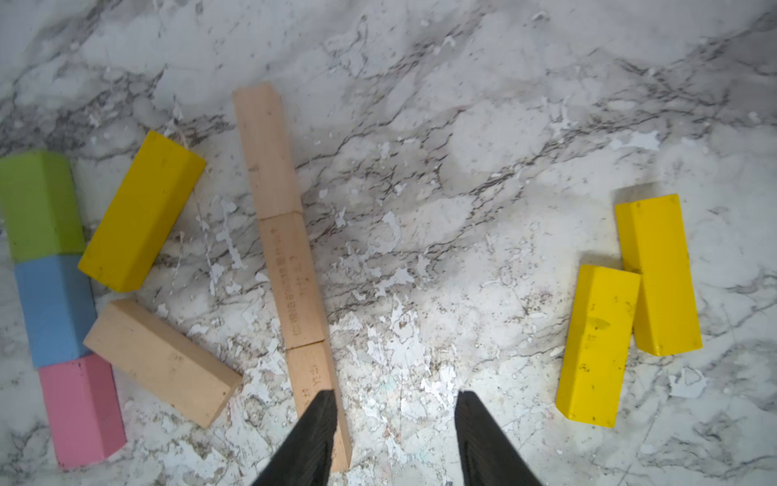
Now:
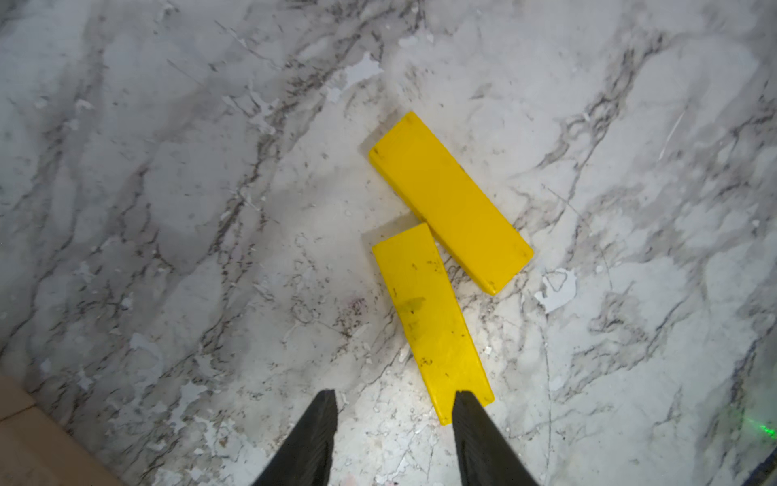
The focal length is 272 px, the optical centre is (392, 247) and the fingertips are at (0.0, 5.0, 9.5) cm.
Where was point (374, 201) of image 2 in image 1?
[600, 234]
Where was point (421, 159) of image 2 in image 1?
[665, 231]
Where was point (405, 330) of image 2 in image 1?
[578, 337]
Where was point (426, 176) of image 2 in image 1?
[661, 244]
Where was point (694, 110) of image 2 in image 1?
out of view
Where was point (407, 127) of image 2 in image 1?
[669, 203]
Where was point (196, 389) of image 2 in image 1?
[406, 276]
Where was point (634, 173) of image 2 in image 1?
out of view
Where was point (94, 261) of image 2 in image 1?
[395, 147]
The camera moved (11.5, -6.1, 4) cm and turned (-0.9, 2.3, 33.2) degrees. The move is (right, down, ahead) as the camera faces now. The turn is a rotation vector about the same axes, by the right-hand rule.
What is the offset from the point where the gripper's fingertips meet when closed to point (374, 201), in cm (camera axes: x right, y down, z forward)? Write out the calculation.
Same point in image 1: (600, 234)
Lens distortion: small
Without the rotation = (600, 234) rotated by (0.9, -2.3, -33.2) degrees = (544, 124)
Parallax in x = 544 - 374 = 170 px
Pixels from centre = 544 - 392 = 152 px
Depth = (focal length × move right - pixels from centre × move ahead) / parallax = (272 × 11.5 - 152 × 4) / 170 = (3128 - 608) / 170 = 2520 / 170 = 14.8 cm
Right of the camera = (x - centre x) × depth / focal length = (374 - 392) × 14.8 / 272 = -1.0 cm
Down from the camera = (y - centre y) × depth / focal length = (201 - 247) × 14.8 / 272 = -2.5 cm
Offset = (right, down, depth) - fingertips = (-1.0, -2.5, 14.8) - (0.0, 5.0, 9.5) = (-1.0, -7.5, 5.3) cm
Between the fingers? no
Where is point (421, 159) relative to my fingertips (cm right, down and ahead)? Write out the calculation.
Same point in image 1: (665, 231)
Lens distortion: small
Without the rotation = (665, 231) rotated by (0.9, -2.3, -33.2) degrees = (594, 88)
Parallax in x = 594 - 421 = 173 px
Pixels from centre = 594 - 392 = 202 px
Depth = (focal length × move right - pixels from centre × move ahead) / parallax = (272 × 11.5 - 202 × 4) / 173 = (3128 - 808) / 173 = 2320 / 173 = 13.4 cm
Right of the camera ≈ 1.5 cm
Down from the camera ≈ -4.1 cm
Offset = (right, down, depth) - fingertips = (1.5, -4.1, 13.4) - (0.0, 5.0, 9.5) = (1.5, -9.1, 3.9) cm
Between the fingers? no
